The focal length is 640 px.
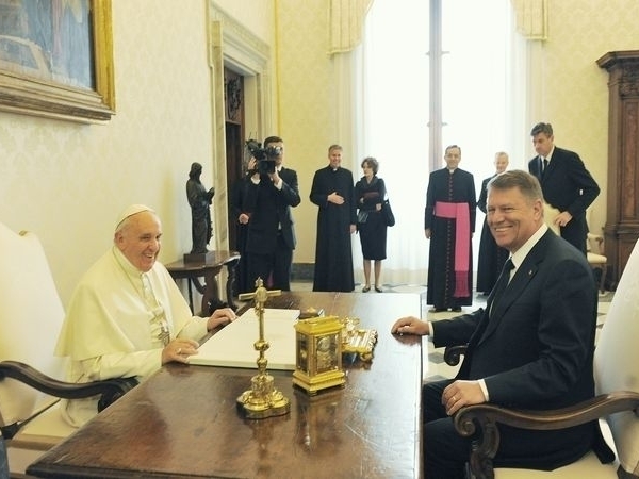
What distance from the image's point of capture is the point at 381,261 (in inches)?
282

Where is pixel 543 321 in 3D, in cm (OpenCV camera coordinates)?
(62, 23, 177)

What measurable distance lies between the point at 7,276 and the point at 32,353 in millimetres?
283

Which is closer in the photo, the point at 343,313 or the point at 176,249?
the point at 343,313

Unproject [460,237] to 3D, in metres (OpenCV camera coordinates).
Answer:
(1.29, -0.01, 5.81)

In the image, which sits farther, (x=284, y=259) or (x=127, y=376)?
(x=284, y=259)

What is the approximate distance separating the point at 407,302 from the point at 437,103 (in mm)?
5161

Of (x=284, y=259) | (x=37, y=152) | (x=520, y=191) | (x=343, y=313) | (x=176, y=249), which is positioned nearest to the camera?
(x=520, y=191)

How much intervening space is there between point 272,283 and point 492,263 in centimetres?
232

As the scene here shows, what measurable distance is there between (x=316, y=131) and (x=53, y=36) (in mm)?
4836

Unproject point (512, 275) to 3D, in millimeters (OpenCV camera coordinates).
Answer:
(609, 113, 2012)

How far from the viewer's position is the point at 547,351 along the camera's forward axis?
1740 mm

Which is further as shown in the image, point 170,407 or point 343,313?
point 343,313

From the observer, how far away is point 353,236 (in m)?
7.47

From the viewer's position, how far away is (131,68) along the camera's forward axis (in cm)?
393

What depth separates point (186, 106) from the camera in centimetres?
481

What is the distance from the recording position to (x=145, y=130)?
162 inches

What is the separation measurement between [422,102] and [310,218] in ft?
6.28

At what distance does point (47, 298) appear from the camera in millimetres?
2409

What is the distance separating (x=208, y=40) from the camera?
5.22 metres

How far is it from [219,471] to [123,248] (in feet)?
3.96

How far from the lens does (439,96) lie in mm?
7407

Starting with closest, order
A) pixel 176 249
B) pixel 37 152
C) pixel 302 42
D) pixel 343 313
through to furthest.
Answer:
pixel 343 313
pixel 37 152
pixel 176 249
pixel 302 42
